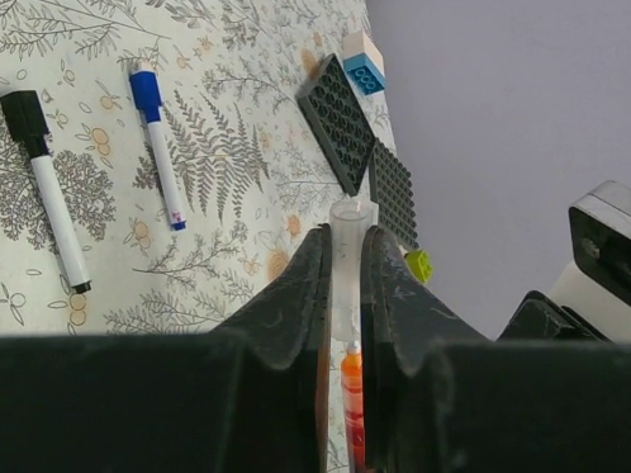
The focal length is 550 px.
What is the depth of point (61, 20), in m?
0.310
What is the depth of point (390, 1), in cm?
91.0
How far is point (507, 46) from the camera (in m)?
0.826
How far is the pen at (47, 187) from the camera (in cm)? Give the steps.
Physical size ≈ 10.3 cm
Edge pixels: (16, 92), (82, 291)
Apparent size = sqrt((82 - 16)^2 + (291 - 92)^2) = 210 px
Distance from the camera = focal length * physical size / apparent size = 550 * 10.3 / 210 = 27.0 cm
